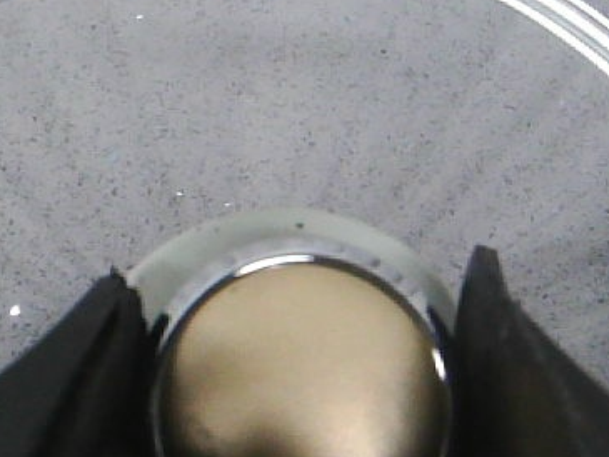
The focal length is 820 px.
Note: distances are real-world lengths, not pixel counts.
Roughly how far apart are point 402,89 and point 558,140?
3.13 inches

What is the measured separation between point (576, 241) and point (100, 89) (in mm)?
237

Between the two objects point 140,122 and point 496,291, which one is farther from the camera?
point 140,122

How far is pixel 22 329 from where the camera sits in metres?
0.361

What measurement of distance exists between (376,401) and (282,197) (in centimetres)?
27.4

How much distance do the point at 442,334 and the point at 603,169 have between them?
1.004ft

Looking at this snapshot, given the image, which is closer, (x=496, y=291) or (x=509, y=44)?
(x=496, y=291)

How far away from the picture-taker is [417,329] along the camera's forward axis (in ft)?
0.376

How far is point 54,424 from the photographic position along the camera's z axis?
83 millimetres

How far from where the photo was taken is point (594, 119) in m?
0.400

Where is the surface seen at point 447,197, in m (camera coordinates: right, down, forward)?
(0.068, -0.015, 0.386)

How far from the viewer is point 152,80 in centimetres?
39.5

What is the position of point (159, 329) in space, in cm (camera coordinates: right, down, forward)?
(-2.1, 1.4, 11.8)

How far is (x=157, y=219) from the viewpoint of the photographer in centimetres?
37.7

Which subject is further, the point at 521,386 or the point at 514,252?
the point at 514,252

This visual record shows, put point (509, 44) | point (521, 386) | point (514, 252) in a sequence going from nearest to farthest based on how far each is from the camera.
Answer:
point (521, 386) < point (514, 252) < point (509, 44)

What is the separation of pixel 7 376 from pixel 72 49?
33.5 cm

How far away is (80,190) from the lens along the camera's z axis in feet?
1.241

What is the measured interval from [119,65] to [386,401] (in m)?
0.319

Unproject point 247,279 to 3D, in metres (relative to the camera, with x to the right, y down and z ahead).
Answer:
(-0.008, 0.007, 0.115)

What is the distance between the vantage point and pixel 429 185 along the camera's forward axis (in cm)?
38.7

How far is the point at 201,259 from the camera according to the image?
12.1 cm

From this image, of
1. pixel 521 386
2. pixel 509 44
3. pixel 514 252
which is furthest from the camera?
pixel 509 44
